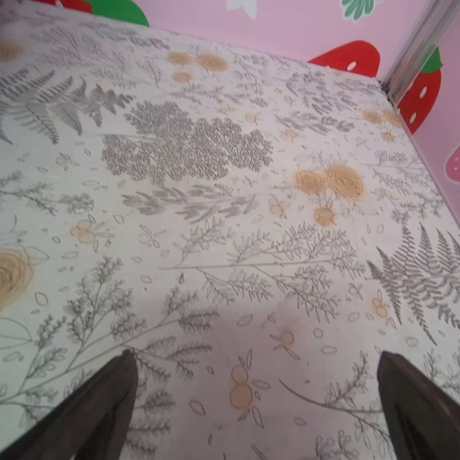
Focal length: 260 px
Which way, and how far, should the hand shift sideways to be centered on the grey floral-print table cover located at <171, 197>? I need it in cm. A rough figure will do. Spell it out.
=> Left seven centimetres
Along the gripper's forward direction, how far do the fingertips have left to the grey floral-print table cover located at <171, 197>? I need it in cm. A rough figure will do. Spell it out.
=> Thirteen centimetres
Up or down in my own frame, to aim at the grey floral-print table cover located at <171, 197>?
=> Up
